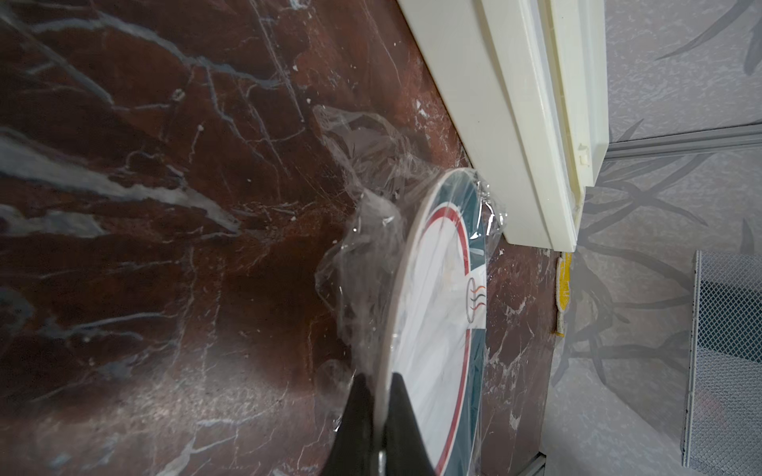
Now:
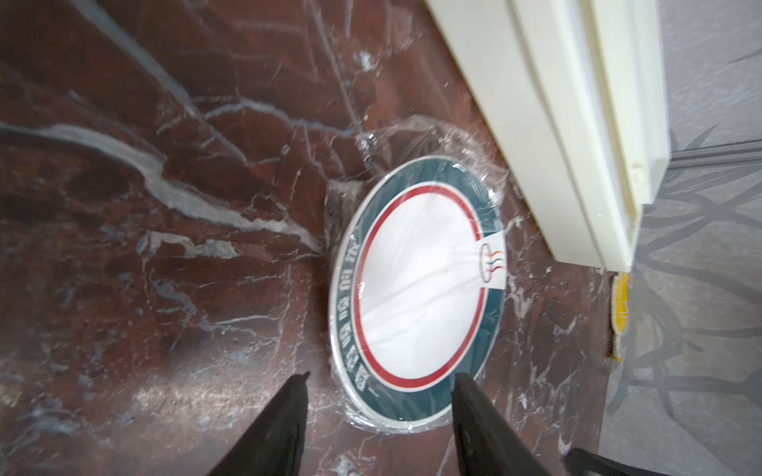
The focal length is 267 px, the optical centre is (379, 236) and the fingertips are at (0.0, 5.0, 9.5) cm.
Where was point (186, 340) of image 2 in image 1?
[20, 353]
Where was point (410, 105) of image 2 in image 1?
[353, 62]
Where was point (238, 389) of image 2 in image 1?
[117, 412]
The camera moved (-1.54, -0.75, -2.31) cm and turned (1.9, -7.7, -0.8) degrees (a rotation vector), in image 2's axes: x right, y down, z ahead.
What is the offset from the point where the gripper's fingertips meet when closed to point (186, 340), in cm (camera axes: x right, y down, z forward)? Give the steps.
In image 1: (20, 353)
Lens distortion: small
Without the rotation = (20, 353) rotated by (-1.9, 7.7, 0.8) degrees = (101, 341)
Parallax in x = 101 - 186 = -85 px
Pixels from centre = 101 - 379 = -278 px
Depth = (focal length × move right - pixels from centre × move ahead) / parallax = (267 × (-1.54) - (-278) × (-2.31)) / (-85) = (-411.18 - 642.18) / (-85) = -1053.36 / (-85) = 12.4 cm
Right of the camera ≈ -9.0 cm
Down from the camera ≈ 4.5 cm
From the fingertips = (right, down, depth) - fingertips = (-9.0, 4.5, 12.4) - (0.0, 5.0, 9.5) = (-9.0, -0.5, 2.9) cm
If I closed now, would that point be between the fingertips? no
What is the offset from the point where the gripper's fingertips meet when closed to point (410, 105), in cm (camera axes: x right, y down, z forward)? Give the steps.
In image 1: (353, 62)
Lens distortion: small
Without the rotation = (353, 62) rotated by (-1.9, 7.7, 0.8) degrees = (391, 75)
Parallax in y = 75 - 105 = -30 px
Pixels from centre = 75 - 236 = -161 px
Depth = (focal length × move down - pixels from centre × move ahead) / parallax = (267 × (-0.75) - (-161) × (-2.31)) / (-30) = (-200.25 - 371.91) / (-30) = -572.16 / (-30) = 19.1 cm
Right of the camera ≈ 2.3 cm
Down from the camera ≈ -8.8 cm
From the fingertips = (right, down, depth) - fingertips = (2.3, -8.8, 19.1) - (0.0, 5.0, 9.5) = (2.3, -13.8, 9.6) cm
If I closed now, would that point be between the fingertips? no
